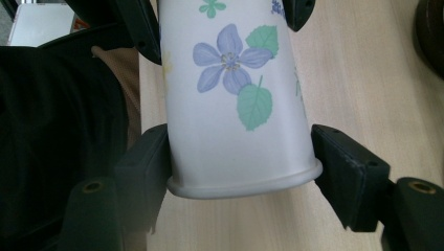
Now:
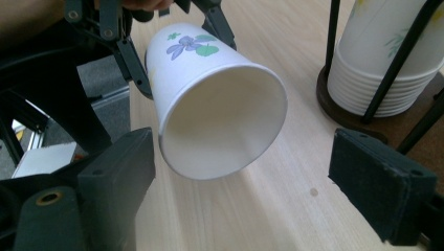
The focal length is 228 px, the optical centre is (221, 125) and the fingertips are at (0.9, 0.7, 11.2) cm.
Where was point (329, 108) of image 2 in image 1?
[432, 40]
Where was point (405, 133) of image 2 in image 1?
out of view
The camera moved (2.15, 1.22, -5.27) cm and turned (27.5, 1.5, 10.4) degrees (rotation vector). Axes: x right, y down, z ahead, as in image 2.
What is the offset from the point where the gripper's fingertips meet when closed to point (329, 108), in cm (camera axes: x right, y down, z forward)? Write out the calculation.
Same point in image 1: (432, 40)
Lens distortion: small
With the camera's turn undone = (432, 40) rotated by (-27.5, -1.5, -10.4) degrees = (396, 121)
Shift in x = 396 - 329 = 67 px
Pixels from centre = 396 - 221 = 175 px
Depth = (focal length * move right - pixels from centre * move ahead) / shift = (228 * 2.15 - 175 * (-5.27)) / 67 = (490.2 - (-922.25)) / 67 = 1412.45 / 67 = 21.1 cm
Right of the camera = (x - centre x) * depth / focal length = (329 - 221) * 21.1 / 228 = 10.0 cm
Down from the camera = (y - centre y) * depth / focal length = (108 - 125) * 21.1 / 228 = -1.6 cm
From the fingertips = (right, down, depth) - fingertips = (10.0, -1.6, 21.1) - (0.9, 0.7, 11.2) = (9.1, -2.3, 9.9) cm
Would closing now pinch that exact spot? no
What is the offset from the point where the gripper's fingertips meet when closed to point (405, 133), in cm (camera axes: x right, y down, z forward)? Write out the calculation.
Same point in image 1: out of view, so can't triangulate
Depth by eye ~ 18.0 cm
Right of the camera ~ 14.7 cm
Down from the camera ~ 0.7 cm
From the fingertips = (right, down, depth) - fingertips = (14.7, 0.7, 18.0) - (0.9, 0.7, 11.2) = (13.8, 0.0, 6.8) cm
Would closing now pinch that exact spot? no
